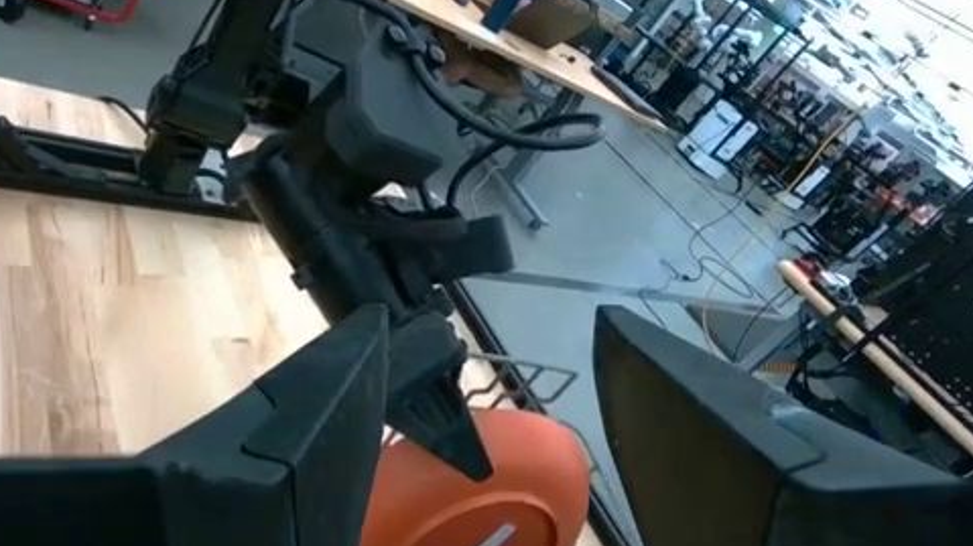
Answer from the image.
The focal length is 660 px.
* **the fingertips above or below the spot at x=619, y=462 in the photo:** above
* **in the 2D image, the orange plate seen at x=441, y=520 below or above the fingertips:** below
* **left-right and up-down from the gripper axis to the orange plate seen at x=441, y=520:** left: 4 millimetres / down: 233 millimetres
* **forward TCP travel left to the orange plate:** 186 millimetres
